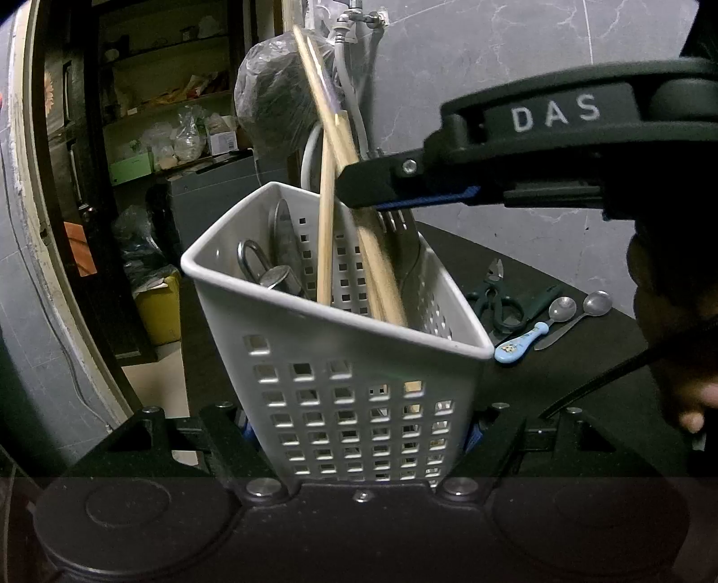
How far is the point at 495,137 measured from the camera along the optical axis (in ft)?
0.223

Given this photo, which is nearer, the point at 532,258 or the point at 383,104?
the point at 532,258

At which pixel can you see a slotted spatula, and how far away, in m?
(406, 242), 0.154 m

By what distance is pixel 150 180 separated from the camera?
1508 millimetres

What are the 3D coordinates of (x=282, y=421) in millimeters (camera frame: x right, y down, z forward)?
(-28, 38, 108)

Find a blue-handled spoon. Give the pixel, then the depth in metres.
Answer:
(534, 334), 0.304 metres

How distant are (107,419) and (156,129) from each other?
5.201 ft

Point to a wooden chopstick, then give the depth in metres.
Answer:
(326, 233), 0.153 metres

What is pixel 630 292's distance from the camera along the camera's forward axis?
328 millimetres

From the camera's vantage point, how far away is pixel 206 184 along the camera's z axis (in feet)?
3.191

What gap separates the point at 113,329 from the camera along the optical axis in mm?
1335

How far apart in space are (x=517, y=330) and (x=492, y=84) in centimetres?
37.5

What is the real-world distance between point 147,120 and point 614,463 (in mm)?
2172

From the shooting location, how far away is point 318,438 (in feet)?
0.372

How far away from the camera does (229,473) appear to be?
0.065m

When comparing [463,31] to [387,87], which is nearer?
[463,31]

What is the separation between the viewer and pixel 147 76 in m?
1.244

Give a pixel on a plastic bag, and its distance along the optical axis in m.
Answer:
(278,103), 0.541 m

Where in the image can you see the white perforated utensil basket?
(355, 390)

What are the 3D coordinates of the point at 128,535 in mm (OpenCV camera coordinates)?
(-42, 40, 38)

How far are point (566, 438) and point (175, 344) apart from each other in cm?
184.0

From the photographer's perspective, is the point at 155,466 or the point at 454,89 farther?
the point at 454,89

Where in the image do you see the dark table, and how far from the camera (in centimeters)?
(584, 368), 26.8 centimeters
